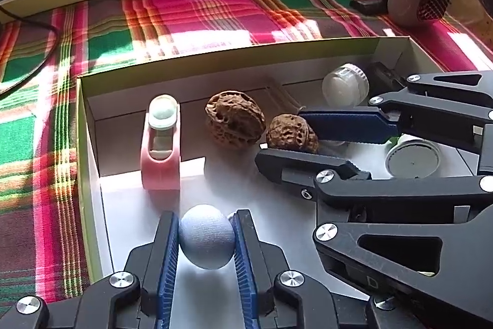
width across the pale grey ball located at (x=205, y=231) (centimetres): 2.5
the walnut located at (x=235, y=120) span across (centimetres): 2.8
the pale grey ball located at (x=205, y=231) → the walnut located at (x=235, y=120) length (centimetres): 6.1
farthest of the pale grey ball located at (x=205, y=231) and the walnut located at (x=235, y=120): walnut
